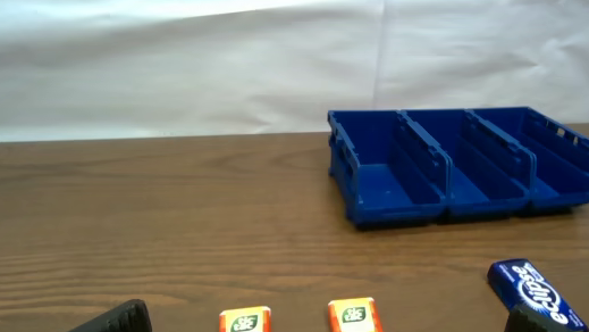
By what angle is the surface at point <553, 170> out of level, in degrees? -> around 90 deg
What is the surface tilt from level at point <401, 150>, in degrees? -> around 86 deg
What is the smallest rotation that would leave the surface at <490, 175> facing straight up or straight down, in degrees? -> around 89 deg
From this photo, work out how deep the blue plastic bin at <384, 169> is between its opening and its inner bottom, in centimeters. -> around 7.7 centimetres
